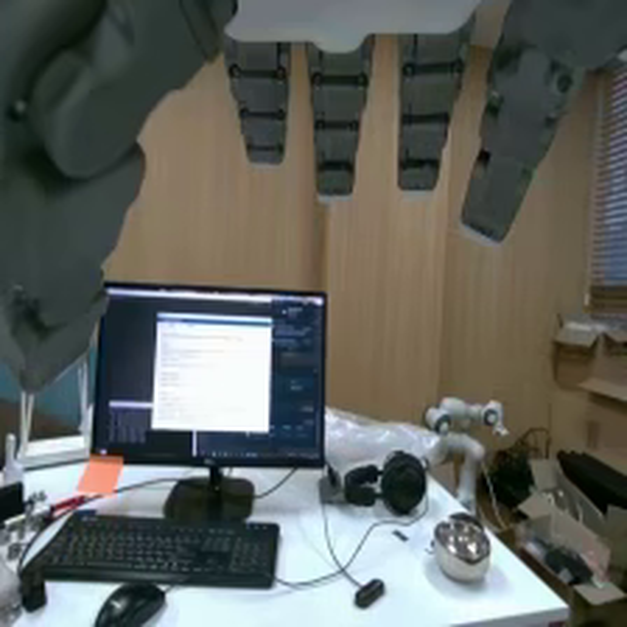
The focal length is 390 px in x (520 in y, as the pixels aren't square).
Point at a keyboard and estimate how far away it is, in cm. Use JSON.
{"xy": [90, 547], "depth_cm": 72.7}
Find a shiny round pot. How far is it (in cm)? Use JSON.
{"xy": [463, 550], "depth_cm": 73.7}
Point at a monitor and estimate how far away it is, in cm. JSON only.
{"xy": [216, 379], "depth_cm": 91.7}
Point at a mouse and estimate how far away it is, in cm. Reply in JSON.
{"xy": [132, 603], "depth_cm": 59.2}
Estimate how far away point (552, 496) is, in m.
2.27
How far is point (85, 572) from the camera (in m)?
0.67
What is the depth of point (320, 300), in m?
0.96
